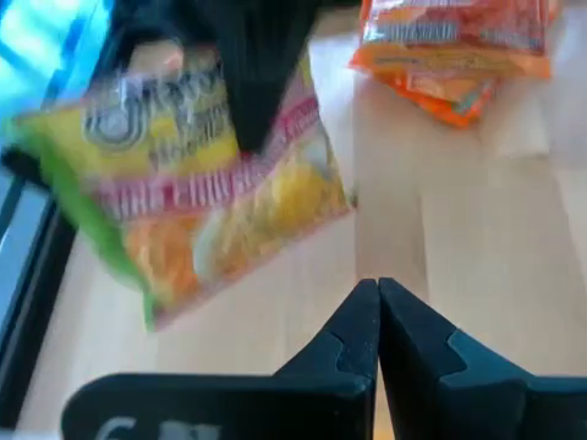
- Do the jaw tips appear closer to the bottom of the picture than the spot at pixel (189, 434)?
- no
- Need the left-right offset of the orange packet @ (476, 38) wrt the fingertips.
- right: 8.0 cm
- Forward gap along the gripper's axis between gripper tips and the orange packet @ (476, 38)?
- approx. 18.8 cm
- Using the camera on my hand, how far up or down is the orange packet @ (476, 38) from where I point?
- up: 8.2 cm
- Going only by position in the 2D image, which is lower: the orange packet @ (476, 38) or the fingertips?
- the fingertips
